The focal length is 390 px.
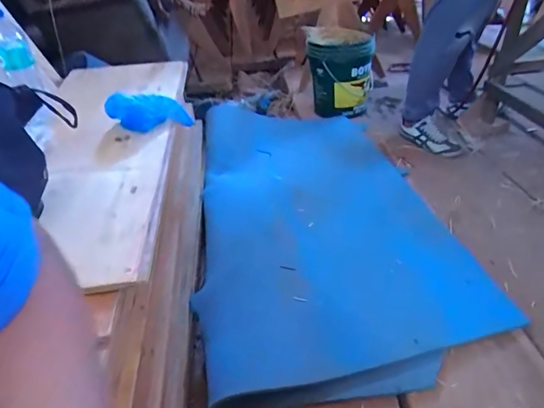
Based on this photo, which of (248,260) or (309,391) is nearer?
(309,391)

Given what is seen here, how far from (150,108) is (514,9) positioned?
1.399m

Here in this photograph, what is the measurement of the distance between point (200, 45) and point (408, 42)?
4.078ft

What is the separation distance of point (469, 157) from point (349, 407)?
111.7 cm

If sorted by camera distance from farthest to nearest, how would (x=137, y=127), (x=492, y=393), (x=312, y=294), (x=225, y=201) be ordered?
1. (x=225, y=201)
2. (x=312, y=294)
3. (x=137, y=127)
4. (x=492, y=393)

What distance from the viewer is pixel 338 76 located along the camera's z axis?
1.752m

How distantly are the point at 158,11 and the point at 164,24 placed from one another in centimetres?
5.4

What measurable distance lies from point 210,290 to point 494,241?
88.2 cm

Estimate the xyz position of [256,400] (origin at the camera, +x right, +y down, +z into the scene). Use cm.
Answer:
(-2.9, 37.5, 74.7)

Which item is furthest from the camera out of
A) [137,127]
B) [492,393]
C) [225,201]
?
[225,201]

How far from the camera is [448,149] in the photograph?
150.8cm

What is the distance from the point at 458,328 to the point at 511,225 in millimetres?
421

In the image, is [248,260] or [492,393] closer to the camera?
[492,393]

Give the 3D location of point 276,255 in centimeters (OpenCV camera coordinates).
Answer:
(1.5, 15.4, 116.3)

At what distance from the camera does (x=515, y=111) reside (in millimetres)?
1663

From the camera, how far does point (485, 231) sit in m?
1.194

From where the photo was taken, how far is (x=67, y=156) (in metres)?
0.948

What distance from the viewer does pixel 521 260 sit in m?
1.061

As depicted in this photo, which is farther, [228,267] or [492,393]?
[228,267]

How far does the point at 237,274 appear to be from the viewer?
45.81 inches

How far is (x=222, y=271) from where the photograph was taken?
3.841 ft

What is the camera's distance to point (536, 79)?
2313 millimetres

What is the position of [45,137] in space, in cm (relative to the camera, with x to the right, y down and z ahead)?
(-56.1, -16.4, 100.0)
